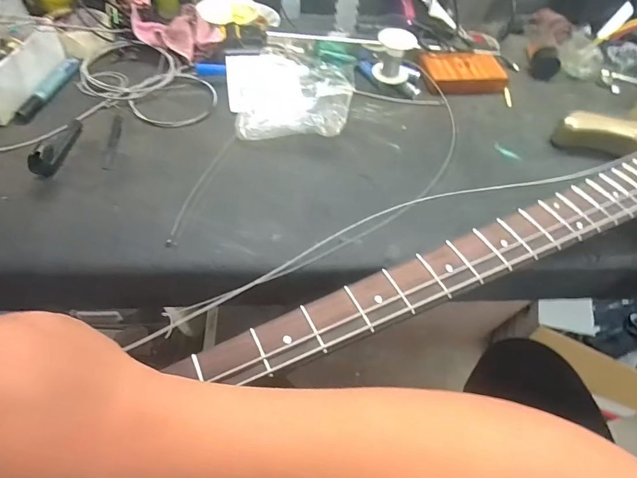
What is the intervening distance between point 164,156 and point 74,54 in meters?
0.284

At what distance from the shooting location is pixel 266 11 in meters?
0.693

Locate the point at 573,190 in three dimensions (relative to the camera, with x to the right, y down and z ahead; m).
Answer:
(0.265, -0.050, 0.408)

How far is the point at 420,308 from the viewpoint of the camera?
0.320m

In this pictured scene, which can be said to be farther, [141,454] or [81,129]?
[81,129]

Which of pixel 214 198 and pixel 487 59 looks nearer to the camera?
pixel 214 198

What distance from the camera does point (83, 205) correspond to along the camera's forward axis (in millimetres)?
409

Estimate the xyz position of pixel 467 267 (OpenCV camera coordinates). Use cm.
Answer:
(12.9, 2.5, 34.2)

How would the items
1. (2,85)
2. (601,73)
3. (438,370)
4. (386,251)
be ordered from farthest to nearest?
1. (438,370)
2. (601,73)
3. (2,85)
4. (386,251)

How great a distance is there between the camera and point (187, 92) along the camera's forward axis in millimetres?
564

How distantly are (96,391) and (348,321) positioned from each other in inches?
7.04

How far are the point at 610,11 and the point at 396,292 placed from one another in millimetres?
729

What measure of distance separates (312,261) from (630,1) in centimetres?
76.1

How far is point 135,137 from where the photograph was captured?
486 mm

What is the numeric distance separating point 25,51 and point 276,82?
0.321 m

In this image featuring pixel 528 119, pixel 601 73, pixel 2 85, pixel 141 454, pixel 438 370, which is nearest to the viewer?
pixel 141 454

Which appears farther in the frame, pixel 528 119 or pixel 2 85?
pixel 528 119

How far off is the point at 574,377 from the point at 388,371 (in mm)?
569

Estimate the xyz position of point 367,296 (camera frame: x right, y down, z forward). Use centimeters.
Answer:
(4.0, 4.7, 32.3)

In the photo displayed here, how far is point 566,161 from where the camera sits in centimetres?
50.0

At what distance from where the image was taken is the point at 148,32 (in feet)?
1.953

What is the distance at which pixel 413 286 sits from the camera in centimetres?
33.0

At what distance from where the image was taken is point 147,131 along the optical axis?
49.5 centimetres
